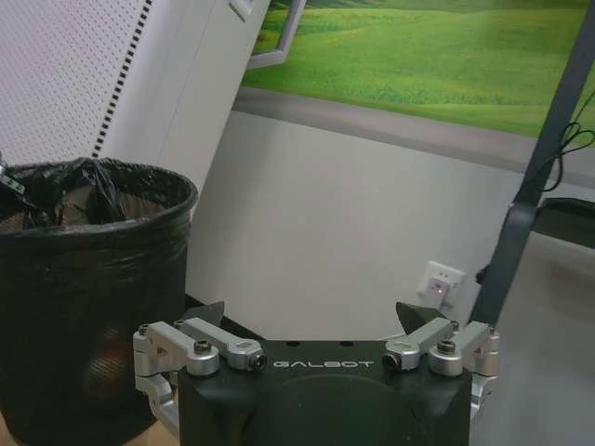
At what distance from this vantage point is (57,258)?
0.274 m

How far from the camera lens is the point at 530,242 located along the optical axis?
80.4 cm

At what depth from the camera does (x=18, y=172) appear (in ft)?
1.345

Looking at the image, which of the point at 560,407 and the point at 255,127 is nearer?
the point at 560,407

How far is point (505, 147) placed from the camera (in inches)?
33.47

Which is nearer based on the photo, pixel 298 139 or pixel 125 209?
pixel 125 209

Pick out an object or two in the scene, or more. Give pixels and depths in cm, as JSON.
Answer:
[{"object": "bin", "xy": [89, 279], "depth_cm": 29.5}, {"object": "purifier", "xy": [84, 74], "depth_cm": 69.6}, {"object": "outlet", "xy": [441, 282], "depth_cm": 84.6}]

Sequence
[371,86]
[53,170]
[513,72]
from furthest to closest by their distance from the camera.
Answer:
[371,86] > [513,72] > [53,170]

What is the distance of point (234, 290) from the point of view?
1.129 m

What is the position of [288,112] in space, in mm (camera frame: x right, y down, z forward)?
(-11, -351, 1126)

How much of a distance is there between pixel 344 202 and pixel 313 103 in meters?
0.323

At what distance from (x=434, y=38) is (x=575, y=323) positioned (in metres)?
0.762

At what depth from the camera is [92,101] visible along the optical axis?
2.220 ft

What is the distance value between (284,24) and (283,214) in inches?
24.52

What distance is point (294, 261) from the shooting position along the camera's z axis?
1055 millimetres

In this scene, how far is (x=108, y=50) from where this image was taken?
67.4 centimetres

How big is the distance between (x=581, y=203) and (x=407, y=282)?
44.1 centimetres

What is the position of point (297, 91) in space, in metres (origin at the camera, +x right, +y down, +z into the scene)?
(0.015, -0.416, 1.122)
